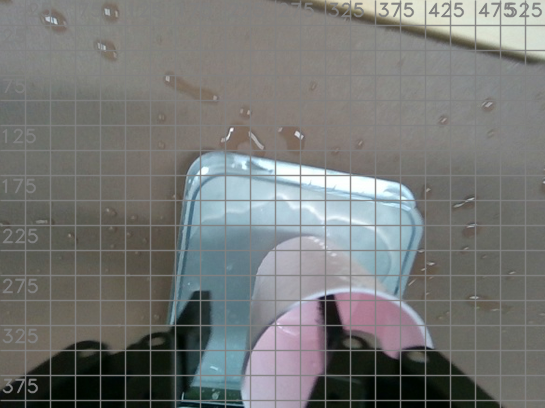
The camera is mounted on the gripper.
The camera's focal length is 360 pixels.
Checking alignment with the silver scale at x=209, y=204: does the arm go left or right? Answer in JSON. {"answer": "left"}
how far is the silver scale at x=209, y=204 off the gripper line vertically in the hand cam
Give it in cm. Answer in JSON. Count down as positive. {"down_cm": -5.0}
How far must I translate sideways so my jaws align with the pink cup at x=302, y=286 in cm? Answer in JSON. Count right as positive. {"right_cm": 1.7}
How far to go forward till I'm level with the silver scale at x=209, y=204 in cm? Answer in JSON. {"answer_cm": 4.3}
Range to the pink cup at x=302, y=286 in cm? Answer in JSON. {"answer_cm": 14.1}
